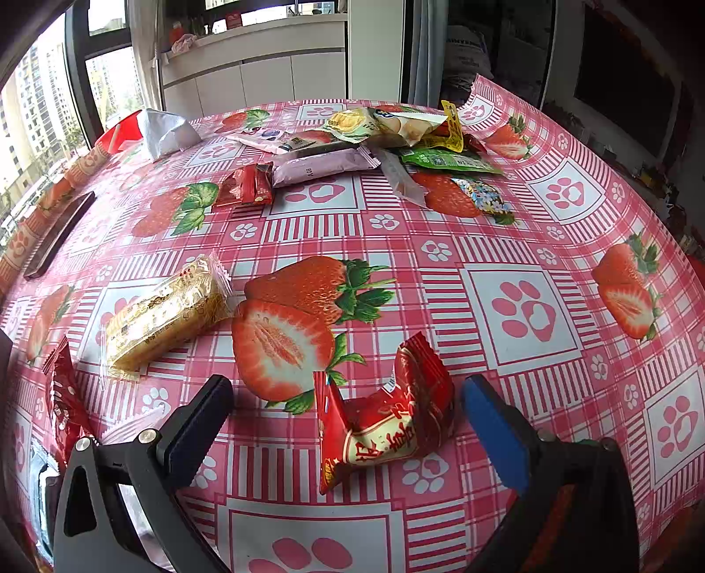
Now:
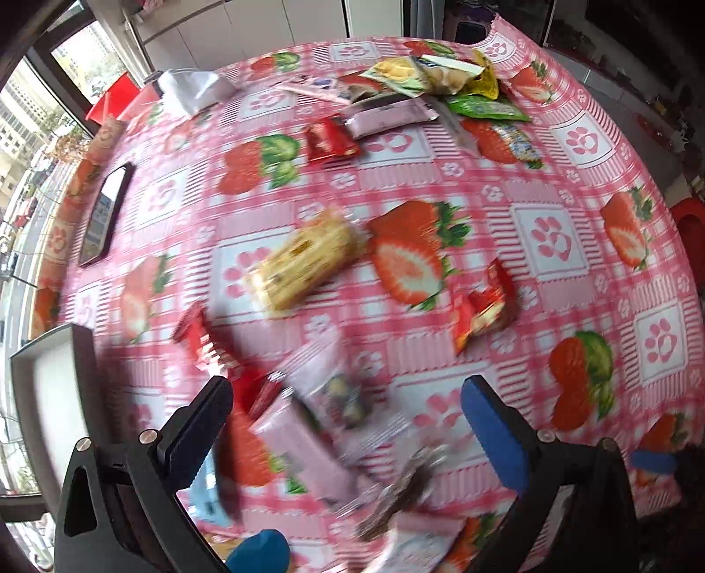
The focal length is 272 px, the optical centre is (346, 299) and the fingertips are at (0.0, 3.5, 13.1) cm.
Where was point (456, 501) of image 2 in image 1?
out of view
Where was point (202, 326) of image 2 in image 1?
[56, 368]
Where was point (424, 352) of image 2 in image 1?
[277, 474]
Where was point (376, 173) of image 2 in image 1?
[284, 224]
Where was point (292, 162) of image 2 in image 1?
[204, 210]
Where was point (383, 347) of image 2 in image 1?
[219, 453]
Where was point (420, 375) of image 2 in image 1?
[265, 507]
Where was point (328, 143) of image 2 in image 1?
[240, 190]
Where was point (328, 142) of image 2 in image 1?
[241, 188]
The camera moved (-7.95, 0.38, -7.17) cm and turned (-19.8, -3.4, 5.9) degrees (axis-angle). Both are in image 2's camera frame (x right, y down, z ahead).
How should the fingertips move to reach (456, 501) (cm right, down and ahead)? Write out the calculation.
In image 1: out of view, so can't triangulate
Estimated depth ≈ 16.4 cm
Right of the camera ≈ 9.0 cm
Down from the camera ≈ 16.6 cm
Offset = (right, down, depth) - fingertips = (9.0, 16.6, 16.4) - (0.0, 3.5, 13.1) = (9.0, 13.1, 3.3) cm
If I closed now, would that point be between the fingertips? no
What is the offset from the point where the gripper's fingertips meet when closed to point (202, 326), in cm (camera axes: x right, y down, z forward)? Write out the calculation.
In image 1: (56, 368)
Lens distortion: too large to triangulate
Estimated depth ≈ 21.0 cm
Right of the camera ≈ -12.5 cm
Down from the camera ≈ 2.3 cm
Offset = (right, down, depth) - fingertips = (-12.5, 2.3, 21.0) - (0.0, 3.5, 13.1) = (-12.5, -1.2, 7.9) cm
If I closed now, would that point be between the fingertips? no
